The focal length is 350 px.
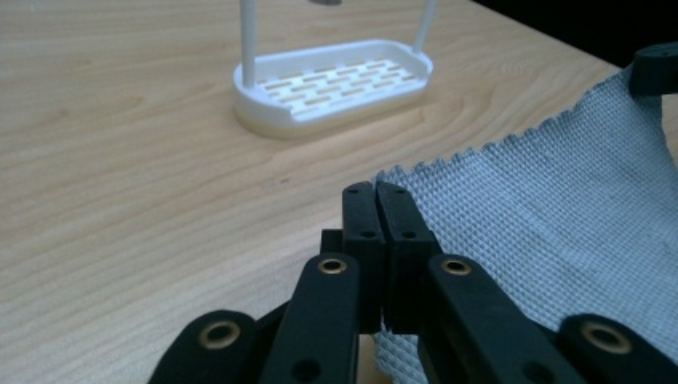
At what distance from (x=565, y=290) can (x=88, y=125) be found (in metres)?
0.268

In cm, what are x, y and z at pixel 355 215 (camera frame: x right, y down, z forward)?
(0.4, 0.6, 9.1)

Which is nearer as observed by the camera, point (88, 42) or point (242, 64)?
point (242, 64)

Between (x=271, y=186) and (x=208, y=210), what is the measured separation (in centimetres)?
3.6

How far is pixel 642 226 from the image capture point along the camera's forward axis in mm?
182

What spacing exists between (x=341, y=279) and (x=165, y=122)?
200 mm

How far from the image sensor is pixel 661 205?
19.0 centimetres

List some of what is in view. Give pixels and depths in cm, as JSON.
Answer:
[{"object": "rack", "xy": [336, 82], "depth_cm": 26.6}]

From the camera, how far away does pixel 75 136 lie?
20.0cm

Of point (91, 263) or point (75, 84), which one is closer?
point (91, 263)

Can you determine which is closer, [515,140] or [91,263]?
[91,263]

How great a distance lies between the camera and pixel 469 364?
0.053 meters

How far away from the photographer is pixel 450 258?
0.242 feet

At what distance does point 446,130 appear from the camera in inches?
10.48

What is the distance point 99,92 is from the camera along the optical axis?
233mm

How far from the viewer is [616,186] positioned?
18.7cm

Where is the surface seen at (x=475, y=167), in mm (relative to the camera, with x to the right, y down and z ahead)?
(63, -12, 160)

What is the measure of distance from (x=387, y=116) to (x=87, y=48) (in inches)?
9.47
